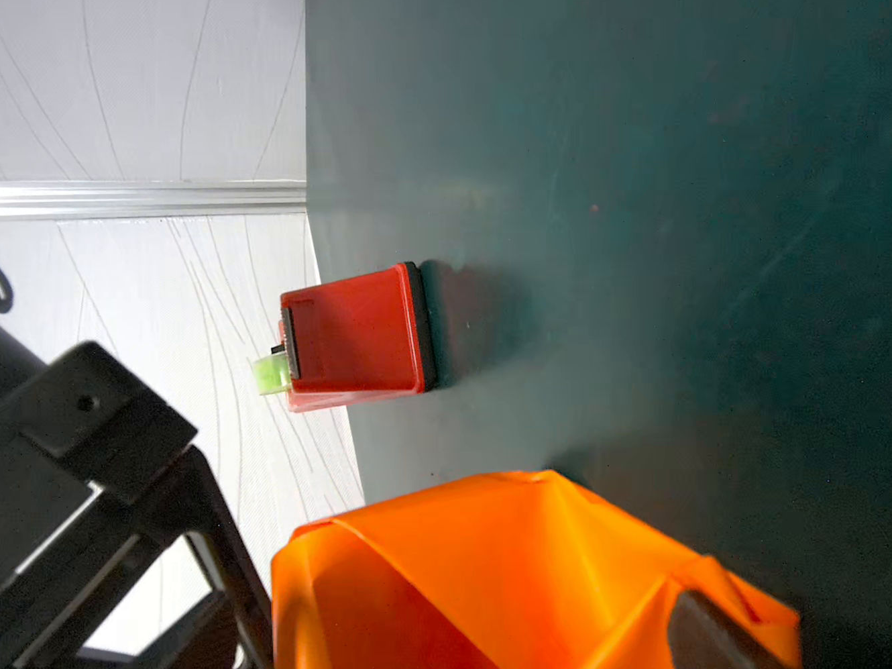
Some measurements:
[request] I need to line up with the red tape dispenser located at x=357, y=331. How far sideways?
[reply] 45 millimeters to the left.
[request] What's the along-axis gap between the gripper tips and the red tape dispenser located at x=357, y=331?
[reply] 130 millimeters.
